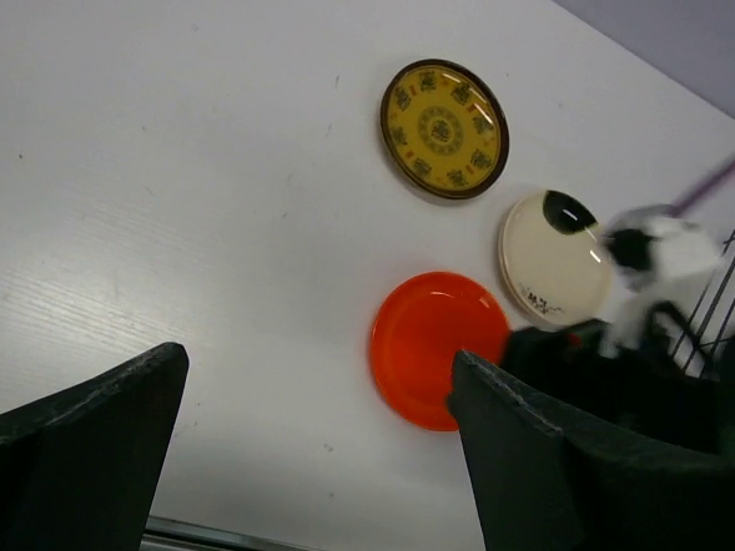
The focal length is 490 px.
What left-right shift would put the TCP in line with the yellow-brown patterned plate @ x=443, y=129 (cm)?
11.7 cm right

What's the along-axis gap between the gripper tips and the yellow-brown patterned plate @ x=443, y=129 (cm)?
39.2 cm

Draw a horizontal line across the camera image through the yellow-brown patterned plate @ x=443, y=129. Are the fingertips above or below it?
below

